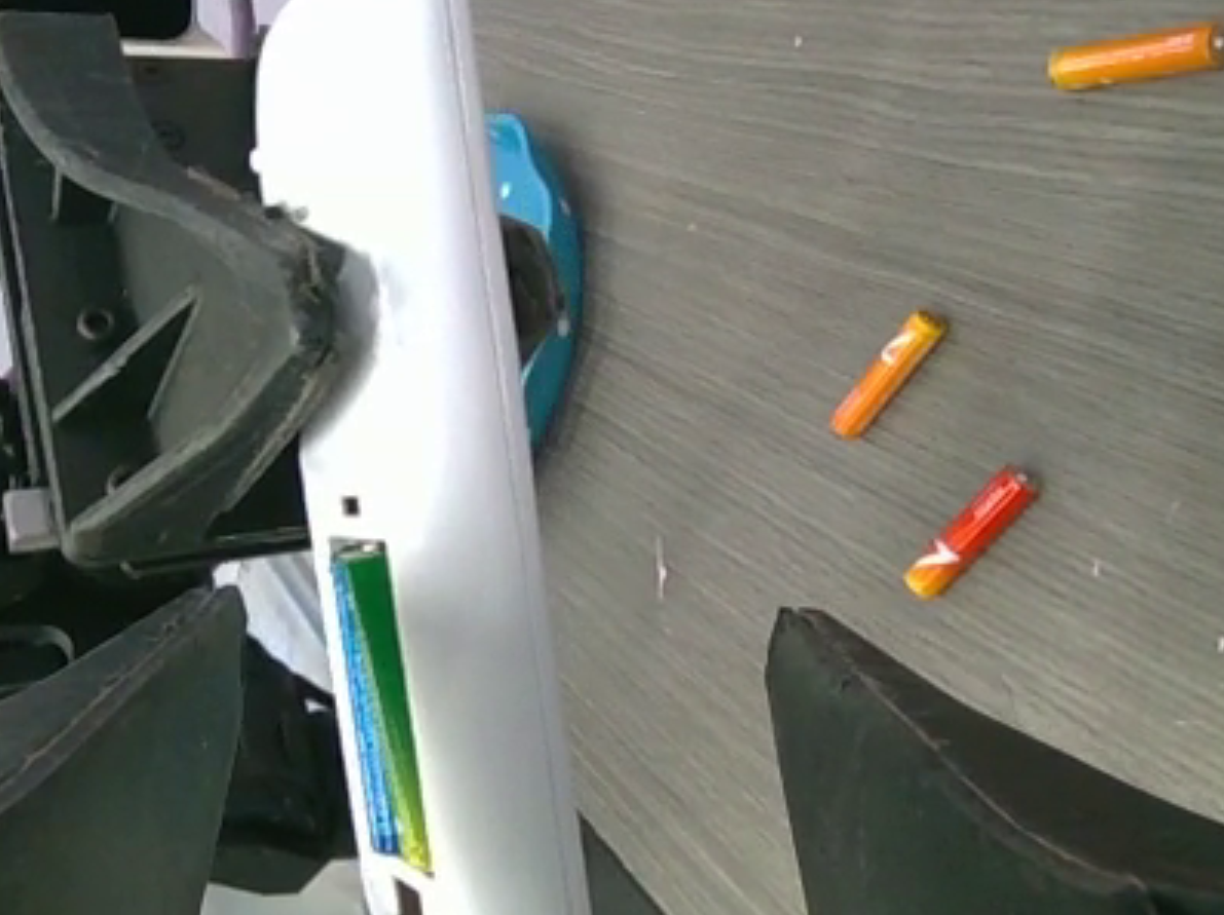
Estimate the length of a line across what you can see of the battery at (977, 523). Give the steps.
Real span ≈ 4.4 cm
Edges: (911, 590), (1027, 475)
Span in the image = √((1027 − 911)² + (590 − 475)²) = 163 px
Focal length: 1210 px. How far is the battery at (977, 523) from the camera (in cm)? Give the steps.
Distance = focal length × real span ÷ span in the image = 1210 × 4.4 ÷ 163 = 32.7 cm
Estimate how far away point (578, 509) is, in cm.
48.0
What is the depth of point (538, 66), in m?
0.546
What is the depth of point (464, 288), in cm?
14.4
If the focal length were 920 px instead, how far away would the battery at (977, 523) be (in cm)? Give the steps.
Distance = focal length × real span ÷ span in the image = 920 × 4.4 ÷ 163 = 24.8 cm
